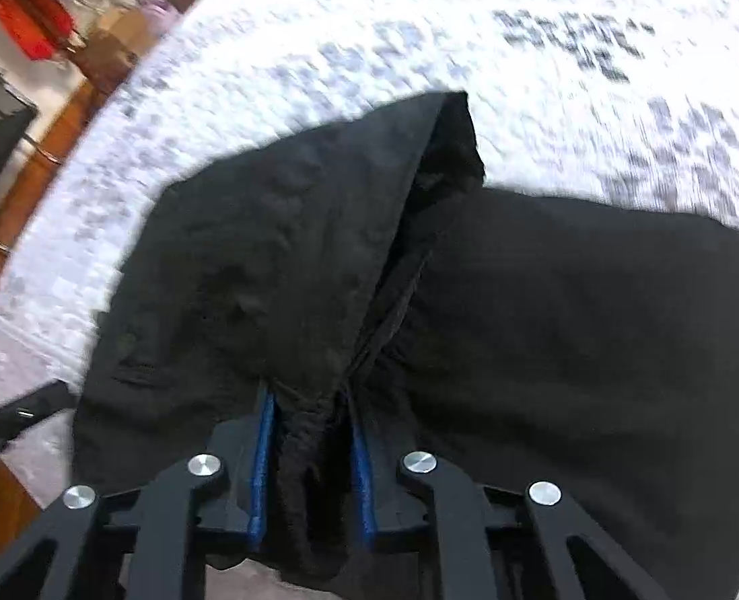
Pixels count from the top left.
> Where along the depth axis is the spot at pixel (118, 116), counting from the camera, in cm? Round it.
49 centimeters.
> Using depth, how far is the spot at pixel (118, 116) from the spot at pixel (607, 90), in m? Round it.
0.62 meters.
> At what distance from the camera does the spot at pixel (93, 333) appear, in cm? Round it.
30 centimeters.
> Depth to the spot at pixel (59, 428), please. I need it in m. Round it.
0.27 meters.
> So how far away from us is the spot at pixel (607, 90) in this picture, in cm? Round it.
26 centimeters.
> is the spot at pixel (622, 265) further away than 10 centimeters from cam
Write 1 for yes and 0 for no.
1
